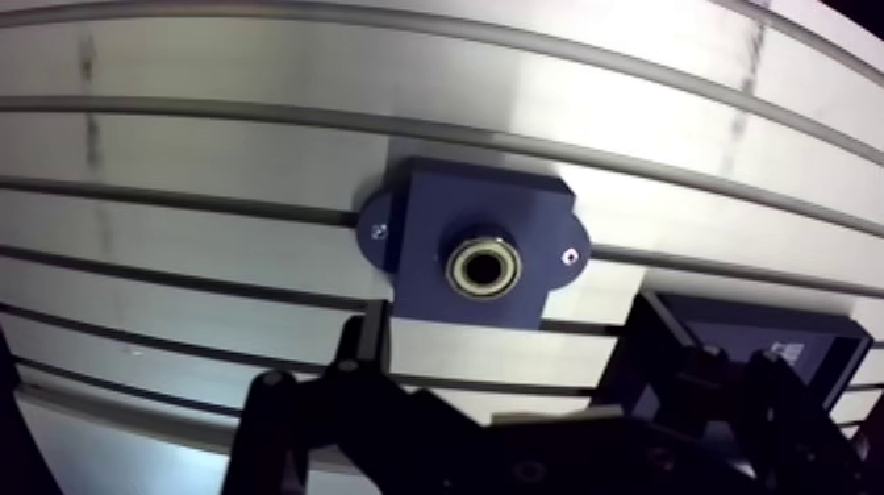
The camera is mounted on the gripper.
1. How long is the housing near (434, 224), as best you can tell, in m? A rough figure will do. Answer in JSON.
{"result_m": 0.12}
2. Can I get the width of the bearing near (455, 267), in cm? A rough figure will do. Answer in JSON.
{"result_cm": 3}
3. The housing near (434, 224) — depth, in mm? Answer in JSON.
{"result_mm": 226}
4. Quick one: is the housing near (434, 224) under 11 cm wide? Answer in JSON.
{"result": true}
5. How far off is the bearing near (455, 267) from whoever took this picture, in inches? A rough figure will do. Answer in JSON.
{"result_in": 9}
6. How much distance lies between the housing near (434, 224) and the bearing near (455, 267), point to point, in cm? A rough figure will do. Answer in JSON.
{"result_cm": 2}
